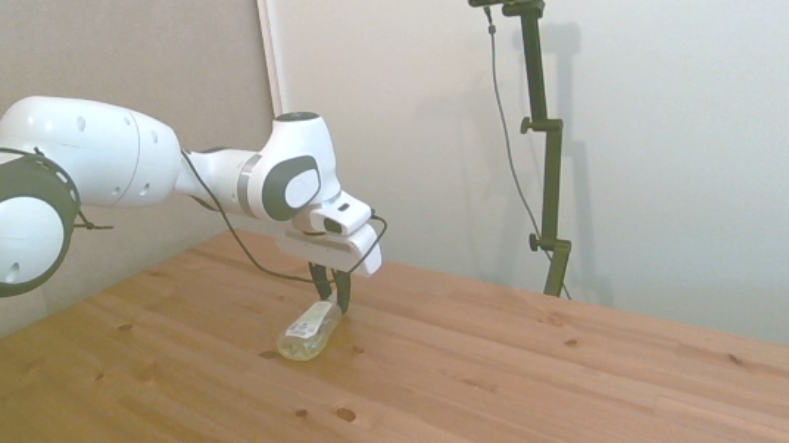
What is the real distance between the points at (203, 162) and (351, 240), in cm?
24.1
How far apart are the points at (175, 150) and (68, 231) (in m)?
0.17
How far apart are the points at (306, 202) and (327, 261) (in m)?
0.16
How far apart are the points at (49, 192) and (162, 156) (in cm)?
14.8
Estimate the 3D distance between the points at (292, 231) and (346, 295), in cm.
13.7
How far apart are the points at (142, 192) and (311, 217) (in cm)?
31.8
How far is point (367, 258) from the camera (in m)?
0.85
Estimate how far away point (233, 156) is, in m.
0.82
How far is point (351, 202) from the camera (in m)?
0.88
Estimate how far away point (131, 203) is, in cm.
60.9
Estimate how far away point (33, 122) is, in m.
0.52
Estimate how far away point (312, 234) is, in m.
0.89
